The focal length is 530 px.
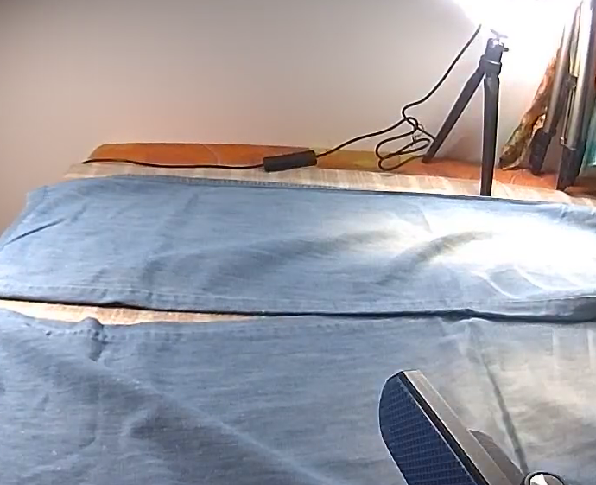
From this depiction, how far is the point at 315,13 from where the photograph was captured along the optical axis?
0.642m

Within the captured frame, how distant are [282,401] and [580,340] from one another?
0.261 meters

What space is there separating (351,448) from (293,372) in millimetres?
72

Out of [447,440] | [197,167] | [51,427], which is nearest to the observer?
[447,440]

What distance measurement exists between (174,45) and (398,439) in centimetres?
65.2

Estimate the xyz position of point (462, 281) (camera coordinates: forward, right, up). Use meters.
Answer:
(0.462, 0.149, -0.035)

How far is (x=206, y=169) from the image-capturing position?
0.642 metres

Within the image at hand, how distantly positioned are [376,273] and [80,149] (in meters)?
0.501

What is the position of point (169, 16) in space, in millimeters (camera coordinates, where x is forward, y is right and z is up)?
(638, -157, 294)

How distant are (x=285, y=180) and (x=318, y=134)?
0.133m

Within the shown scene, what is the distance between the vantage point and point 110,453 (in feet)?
0.907

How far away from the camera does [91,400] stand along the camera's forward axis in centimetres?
30.8

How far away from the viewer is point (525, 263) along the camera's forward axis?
1.638 feet

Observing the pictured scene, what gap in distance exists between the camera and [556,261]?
507 millimetres

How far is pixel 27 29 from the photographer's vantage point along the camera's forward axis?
63.2cm

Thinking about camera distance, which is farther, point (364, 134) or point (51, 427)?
point (364, 134)

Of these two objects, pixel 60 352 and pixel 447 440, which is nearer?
pixel 447 440

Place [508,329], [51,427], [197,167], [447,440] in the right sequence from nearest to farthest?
[447,440]
[51,427]
[508,329]
[197,167]

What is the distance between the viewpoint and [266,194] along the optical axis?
1.924 ft

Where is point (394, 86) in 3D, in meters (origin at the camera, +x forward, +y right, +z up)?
(0.695, 0.137, 0.204)

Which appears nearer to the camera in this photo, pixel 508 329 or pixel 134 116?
pixel 508 329

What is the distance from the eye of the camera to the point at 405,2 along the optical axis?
2.078 ft

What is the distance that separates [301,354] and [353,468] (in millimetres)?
101
